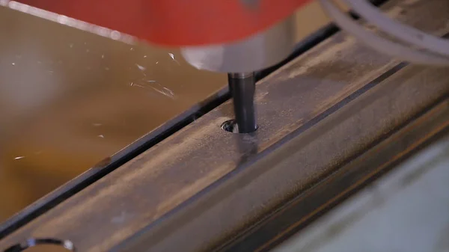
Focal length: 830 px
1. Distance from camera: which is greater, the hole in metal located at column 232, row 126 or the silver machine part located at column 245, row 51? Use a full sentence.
Seen from the camera, of the hole in metal located at column 232, row 126 and the silver machine part located at column 245, row 51 the further one is the hole in metal.
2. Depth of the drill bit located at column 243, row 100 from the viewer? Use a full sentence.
The drill bit located at column 243, row 100 has a depth from the camera of 18 inches.
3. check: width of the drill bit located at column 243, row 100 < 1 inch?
yes
